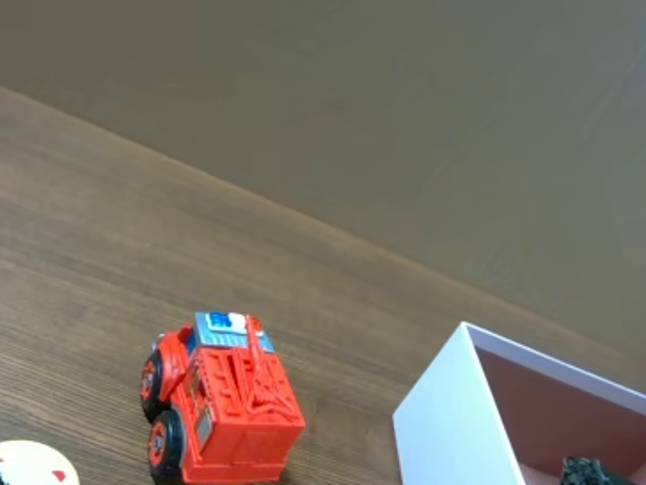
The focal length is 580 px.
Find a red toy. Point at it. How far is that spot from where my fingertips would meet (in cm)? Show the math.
Where the fingertips would meet: pixel (277, 484), depth ~ 9.5 cm
Red toy: pixel (219, 400), depth ~ 25.7 cm
Forward = object depth - fingertip depth = 25.7 - 9.5 = 16.2 cm
Right of the fingertips ~ -2.7 cm
Down from the fingertips ~ 2.0 cm
Distance = sqrt(forward**2 + right**2 + down**2) = sqrt(16.2**2 + (-2.7)**2 + 2.0**2) = 16.5 cm
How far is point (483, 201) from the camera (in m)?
0.611
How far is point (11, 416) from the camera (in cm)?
28.4
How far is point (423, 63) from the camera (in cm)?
54.2
